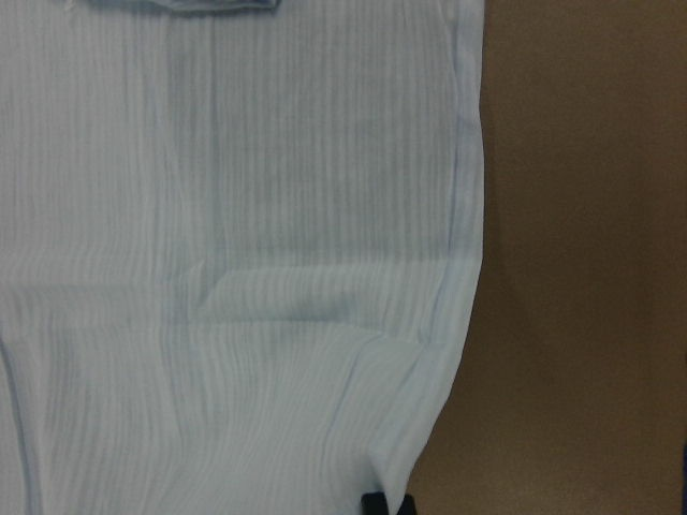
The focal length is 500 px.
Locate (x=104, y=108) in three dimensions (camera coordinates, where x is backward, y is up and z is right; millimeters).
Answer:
(-248, 74, -120)

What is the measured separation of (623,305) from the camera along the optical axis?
0.221m

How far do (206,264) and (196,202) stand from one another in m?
0.031

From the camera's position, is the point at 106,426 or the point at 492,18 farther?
the point at 106,426

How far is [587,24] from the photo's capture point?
0.720ft

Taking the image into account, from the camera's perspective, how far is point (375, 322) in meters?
0.233

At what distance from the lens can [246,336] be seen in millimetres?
241

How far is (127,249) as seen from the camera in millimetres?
248

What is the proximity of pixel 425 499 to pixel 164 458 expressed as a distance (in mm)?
129

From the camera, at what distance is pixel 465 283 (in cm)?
22.9

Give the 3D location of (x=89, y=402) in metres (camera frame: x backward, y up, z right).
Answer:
(-0.251, -0.074, -0.129)

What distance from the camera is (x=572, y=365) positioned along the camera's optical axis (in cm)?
22.4

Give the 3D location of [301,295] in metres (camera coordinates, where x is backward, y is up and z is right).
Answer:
(-0.238, -0.019, -0.021)

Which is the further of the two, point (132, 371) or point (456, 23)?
point (132, 371)

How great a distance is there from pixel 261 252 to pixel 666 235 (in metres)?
0.183

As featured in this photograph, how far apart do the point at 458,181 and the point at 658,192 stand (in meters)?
0.086

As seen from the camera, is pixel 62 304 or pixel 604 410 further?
pixel 62 304

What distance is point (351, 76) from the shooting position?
0.229 metres

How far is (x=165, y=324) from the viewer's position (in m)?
0.246

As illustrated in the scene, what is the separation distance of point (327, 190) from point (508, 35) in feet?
0.353

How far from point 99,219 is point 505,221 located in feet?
0.649
